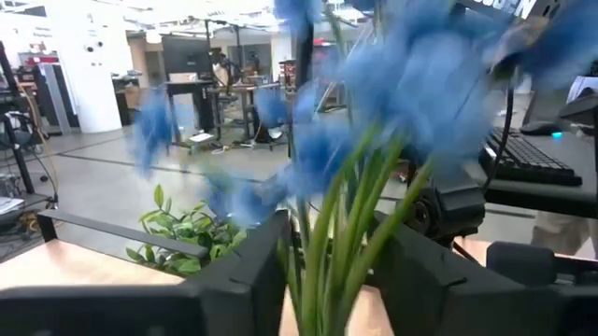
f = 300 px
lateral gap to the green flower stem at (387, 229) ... right: 15mm
